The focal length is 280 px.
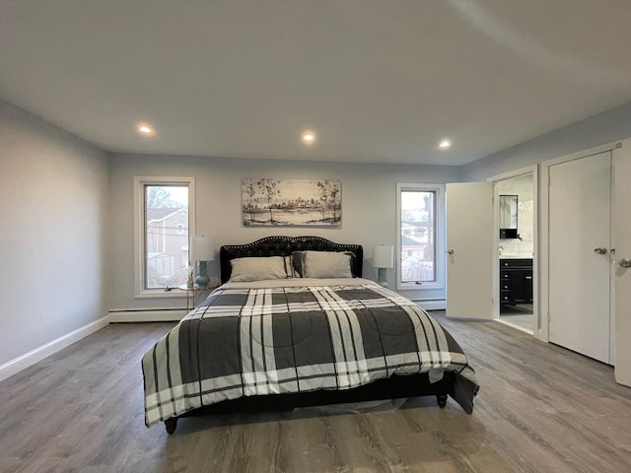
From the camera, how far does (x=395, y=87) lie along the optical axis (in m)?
2.17

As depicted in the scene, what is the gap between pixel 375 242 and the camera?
4438mm

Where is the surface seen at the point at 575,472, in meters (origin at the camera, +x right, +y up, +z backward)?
(1.31, -1.19, -1.42)

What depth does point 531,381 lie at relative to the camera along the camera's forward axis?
2328mm

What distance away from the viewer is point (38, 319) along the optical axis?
9.03 feet

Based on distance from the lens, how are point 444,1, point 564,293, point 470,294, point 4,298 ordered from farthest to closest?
point 470,294 > point 564,293 > point 4,298 > point 444,1

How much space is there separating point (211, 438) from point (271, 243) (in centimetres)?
266

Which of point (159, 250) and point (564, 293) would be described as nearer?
point (564, 293)

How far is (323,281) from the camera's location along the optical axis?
3338 millimetres

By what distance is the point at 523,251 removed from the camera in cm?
504

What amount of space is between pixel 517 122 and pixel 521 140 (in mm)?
711

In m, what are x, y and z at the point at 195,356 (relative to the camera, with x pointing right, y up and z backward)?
(-0.73, -0.73, -1.72)

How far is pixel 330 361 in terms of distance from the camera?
5.90ft

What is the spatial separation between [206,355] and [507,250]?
527 cm

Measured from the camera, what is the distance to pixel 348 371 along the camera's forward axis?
5.87ft

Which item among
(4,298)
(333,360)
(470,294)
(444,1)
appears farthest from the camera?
(470,294)

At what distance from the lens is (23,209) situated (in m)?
2.60

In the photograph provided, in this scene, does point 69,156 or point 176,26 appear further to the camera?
point 69,156

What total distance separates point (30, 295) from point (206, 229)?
194cm

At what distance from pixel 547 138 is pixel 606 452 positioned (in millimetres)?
3033

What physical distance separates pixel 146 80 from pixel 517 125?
3.48m

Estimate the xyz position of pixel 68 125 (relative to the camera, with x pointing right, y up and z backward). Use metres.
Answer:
(-2.60, 1.17, -2.96)

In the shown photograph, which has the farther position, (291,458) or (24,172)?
(24,172)
